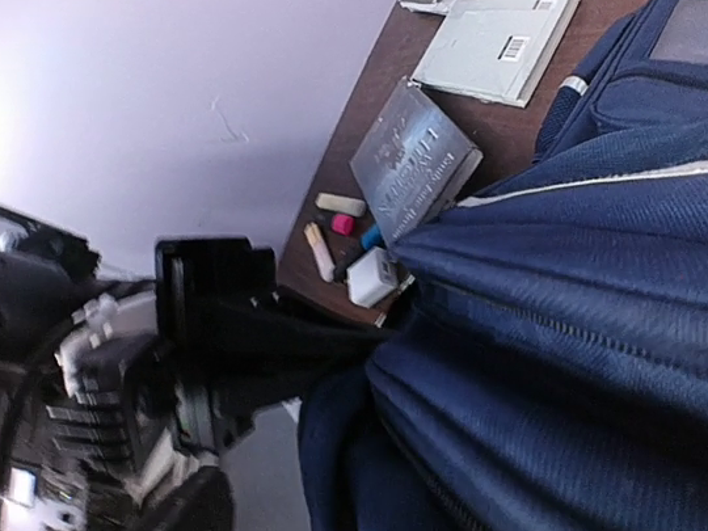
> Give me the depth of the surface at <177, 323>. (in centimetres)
about 17.9 centimetres
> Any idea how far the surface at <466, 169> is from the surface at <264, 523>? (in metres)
about 0.550 metres
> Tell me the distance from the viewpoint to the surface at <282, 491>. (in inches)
about 21.8 inches
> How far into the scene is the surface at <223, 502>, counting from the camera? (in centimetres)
about 10.1 centimetres
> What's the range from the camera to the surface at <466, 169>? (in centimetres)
about 42.0 centimetres
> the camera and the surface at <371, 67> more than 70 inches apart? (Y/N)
N
